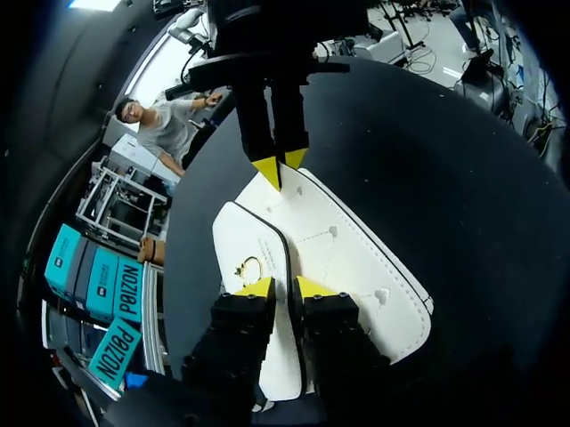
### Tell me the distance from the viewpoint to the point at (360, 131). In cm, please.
Looking through the camera, the point at (360, 131) is about 18.4 cm away.

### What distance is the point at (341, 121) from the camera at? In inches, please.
Looking through the camera, the point at (341, 121) is about 8.2 in away.

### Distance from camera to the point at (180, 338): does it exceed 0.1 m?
yes

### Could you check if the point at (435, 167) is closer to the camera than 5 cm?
no

